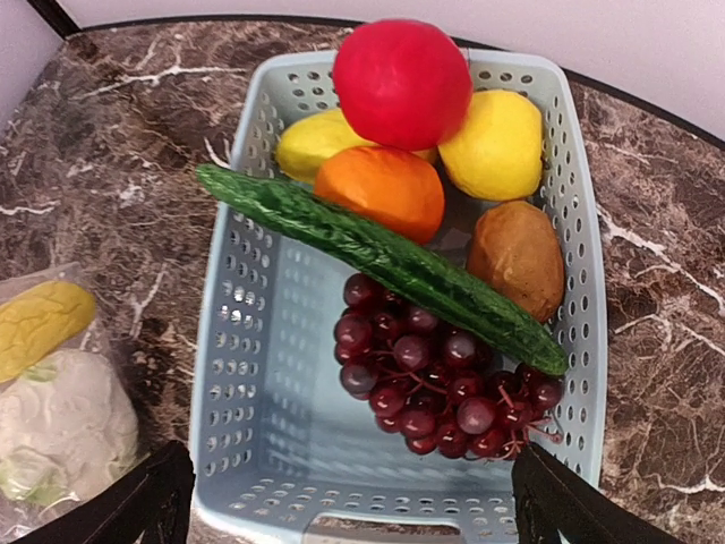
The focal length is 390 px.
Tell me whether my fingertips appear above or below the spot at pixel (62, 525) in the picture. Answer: above
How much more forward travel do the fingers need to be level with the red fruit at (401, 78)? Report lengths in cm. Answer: 13.3
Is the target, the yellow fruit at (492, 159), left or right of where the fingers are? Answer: right
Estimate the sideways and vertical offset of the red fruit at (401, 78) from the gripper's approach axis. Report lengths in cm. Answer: right: 2.3, up: 9.8
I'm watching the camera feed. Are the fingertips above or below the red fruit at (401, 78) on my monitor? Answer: below
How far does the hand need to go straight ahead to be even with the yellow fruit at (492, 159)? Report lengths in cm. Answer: 16.0
